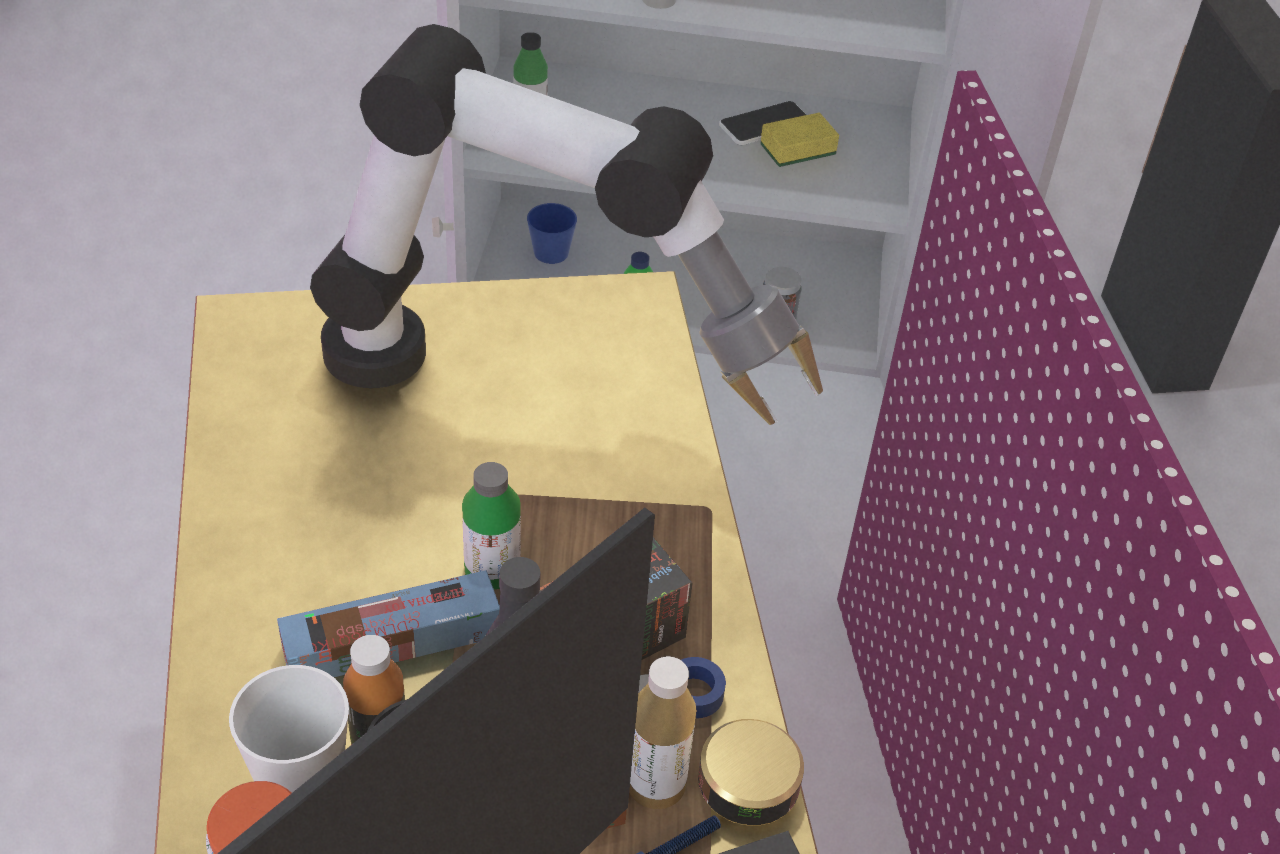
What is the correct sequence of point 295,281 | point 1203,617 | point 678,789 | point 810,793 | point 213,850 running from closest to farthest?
point 213,850 → point 1203,617 → point 678,789 → point 810,793 → point 295,281

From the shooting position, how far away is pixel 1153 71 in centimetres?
333.1

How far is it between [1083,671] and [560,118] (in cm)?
68.1

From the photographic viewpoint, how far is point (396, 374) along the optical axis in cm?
162.5

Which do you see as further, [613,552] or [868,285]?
[868,285]

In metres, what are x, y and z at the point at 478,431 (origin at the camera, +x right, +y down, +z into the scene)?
(-0.162, 0.005, 1.598)

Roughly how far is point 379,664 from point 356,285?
0.45 meters

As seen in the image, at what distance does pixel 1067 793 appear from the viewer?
1.50m

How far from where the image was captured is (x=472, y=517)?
4.583ft

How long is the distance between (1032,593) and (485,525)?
1.791 feet

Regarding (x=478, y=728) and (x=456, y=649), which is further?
(x=456, y=649)

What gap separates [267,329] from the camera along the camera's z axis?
1.69 metres

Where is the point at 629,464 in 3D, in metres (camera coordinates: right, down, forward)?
(-0.010, 0.037, 1.578)

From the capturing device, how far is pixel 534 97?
1395 mm

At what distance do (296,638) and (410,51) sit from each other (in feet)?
1.68

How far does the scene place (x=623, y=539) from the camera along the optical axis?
90.0cm

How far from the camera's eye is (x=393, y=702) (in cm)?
126.4
